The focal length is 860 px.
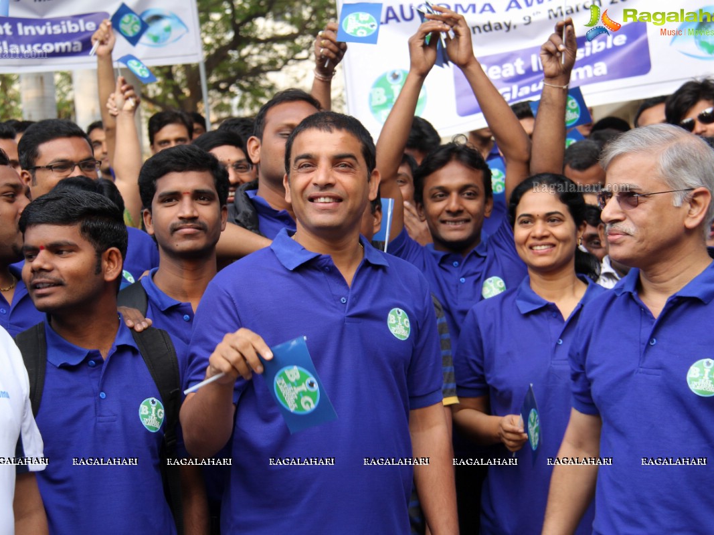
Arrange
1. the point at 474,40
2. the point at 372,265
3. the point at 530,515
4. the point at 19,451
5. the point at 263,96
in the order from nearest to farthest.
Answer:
1. the point at 19,451
2. the point at 372,265
3. the point at 530,515
4. the point at 474,40
5. the point at 263,96

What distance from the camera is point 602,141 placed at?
5.70 meters

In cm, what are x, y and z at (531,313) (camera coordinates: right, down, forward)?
(78, 21, 384)

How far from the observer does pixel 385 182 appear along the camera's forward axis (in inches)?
168

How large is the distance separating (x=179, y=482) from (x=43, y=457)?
0.55 metres

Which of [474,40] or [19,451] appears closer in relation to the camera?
[19,451]

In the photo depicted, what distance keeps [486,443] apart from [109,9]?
474 centimetres

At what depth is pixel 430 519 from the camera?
295 cm

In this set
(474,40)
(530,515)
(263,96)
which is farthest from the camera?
(263,96)

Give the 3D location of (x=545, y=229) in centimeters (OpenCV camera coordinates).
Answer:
(87, -18, 399)

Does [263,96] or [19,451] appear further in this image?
[263,96]

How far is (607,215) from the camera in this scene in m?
2.80

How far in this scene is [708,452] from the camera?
251 centimetres

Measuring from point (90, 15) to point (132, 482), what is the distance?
475 centimetres

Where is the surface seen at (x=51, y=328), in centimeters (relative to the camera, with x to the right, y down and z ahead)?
(-107, 21, 298)

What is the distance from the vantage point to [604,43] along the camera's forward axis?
560cm

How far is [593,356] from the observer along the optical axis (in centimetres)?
279

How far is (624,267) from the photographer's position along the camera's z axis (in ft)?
14.5

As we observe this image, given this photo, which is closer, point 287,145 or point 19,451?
point 19,451

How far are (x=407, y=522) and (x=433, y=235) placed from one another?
195cm

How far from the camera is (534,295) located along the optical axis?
12.7 feet

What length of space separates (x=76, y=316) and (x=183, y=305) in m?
0.53

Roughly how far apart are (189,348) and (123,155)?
2.81 meters
